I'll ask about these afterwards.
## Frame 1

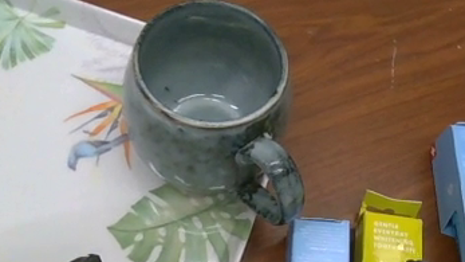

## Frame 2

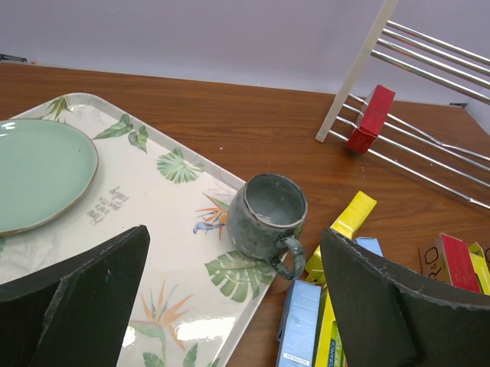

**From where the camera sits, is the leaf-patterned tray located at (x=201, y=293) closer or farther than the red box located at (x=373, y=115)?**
closer

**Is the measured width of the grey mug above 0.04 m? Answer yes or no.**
yes

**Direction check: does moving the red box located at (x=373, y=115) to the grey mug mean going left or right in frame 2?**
left

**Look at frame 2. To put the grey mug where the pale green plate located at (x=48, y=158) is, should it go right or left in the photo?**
left

